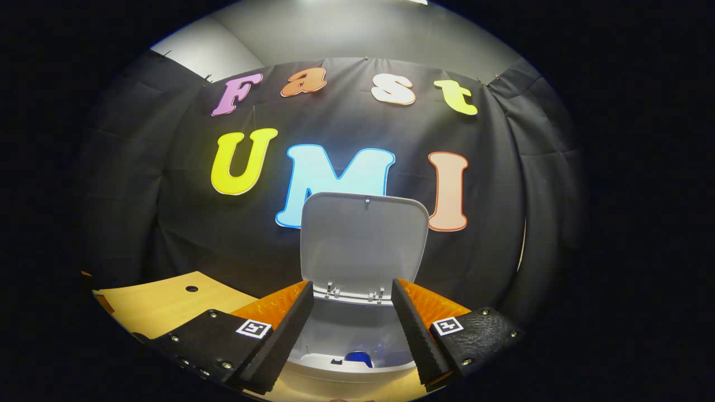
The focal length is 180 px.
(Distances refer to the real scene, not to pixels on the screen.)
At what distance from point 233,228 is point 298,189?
312mm

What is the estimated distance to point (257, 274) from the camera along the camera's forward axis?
53.3cm

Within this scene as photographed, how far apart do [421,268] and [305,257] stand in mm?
417

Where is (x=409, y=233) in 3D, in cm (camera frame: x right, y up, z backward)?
(8.0, -4.7, -24.6)

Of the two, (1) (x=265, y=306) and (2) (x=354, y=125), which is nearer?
(1) (x=265, y=306)

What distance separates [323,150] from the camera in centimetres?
56.6

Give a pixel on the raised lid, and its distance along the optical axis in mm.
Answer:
(363, 239), 251 mm

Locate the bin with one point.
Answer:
(346, 371)

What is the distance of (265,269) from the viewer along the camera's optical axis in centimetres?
53.5

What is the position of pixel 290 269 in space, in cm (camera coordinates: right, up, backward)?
(-21.6, -24.7, -53.3)

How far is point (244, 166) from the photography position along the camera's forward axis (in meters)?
0.572

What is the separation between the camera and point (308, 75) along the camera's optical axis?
0.631 metres

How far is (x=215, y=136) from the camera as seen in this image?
560mm

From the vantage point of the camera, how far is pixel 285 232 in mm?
543

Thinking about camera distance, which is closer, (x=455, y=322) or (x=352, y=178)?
(x=455, y=322)

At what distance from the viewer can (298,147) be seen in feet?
1.870

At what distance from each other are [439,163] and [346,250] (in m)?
0.483

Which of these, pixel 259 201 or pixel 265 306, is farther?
pixel 259 201

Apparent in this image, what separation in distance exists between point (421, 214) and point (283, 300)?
213 mm
